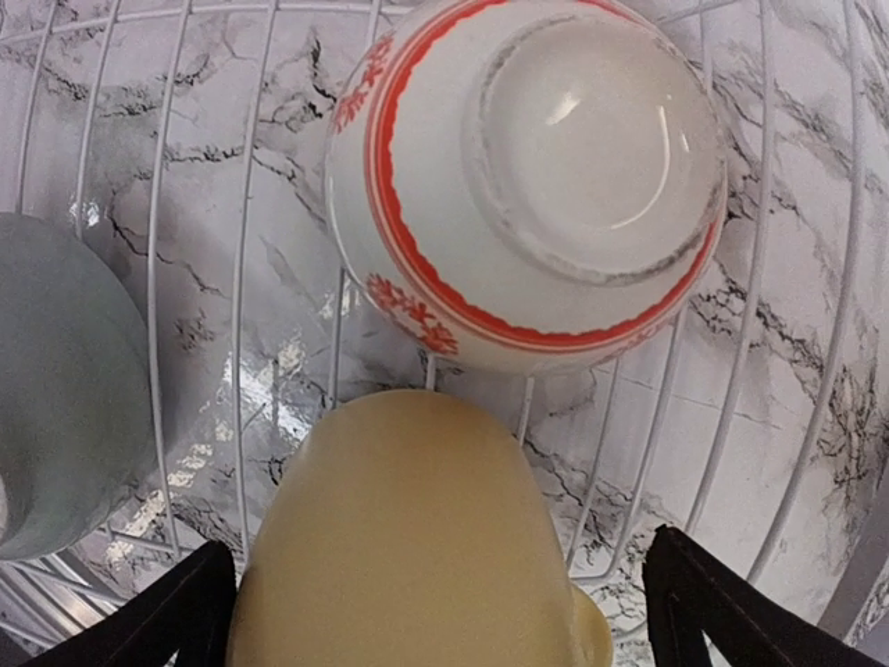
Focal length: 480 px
Input: How far do the fingertips need to slide left or right to match up with the dish rack at (63, 573)?
1: left 193 millimetres 2: right 193 millimetres
Output: 1
Input: what correction lines the end effector up with the yellow cup at (406, 549)? horizontal and vertical
Use millimetres.
Output: left 6 millimetres; up 16 millimetres
Input: Tell me the distance from the viewpoint to the dish rack at (63, 573).
1: 346 millimetres 2: 88 millimetres 3: 175 millimetres
Output: 3
Input: Along the hand's own axes, what displacement gets it to the small red-patterned white bowl at (525, 163)?
1: right 14 millimetres; down 80 millimetres; forward 16 millimetres 2: right 14 millimetres; up 80 millimetres; forward 16 millimetres
Output: 2
Input: depth of the yellow cup at (406, 549)
1: 81 millimetres 2: 150 millimetres
Output: 1
